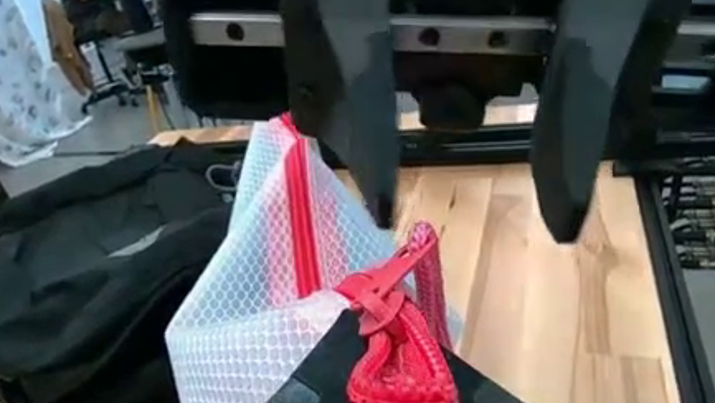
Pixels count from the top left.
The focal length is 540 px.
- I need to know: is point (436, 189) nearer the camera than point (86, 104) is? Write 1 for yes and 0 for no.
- 1
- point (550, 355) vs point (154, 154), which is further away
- Point (154, 154).
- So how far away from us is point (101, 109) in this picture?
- Around 412.1 cm.
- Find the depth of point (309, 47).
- Around 15.5 cm.
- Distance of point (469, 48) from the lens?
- Around 17.2 cm.
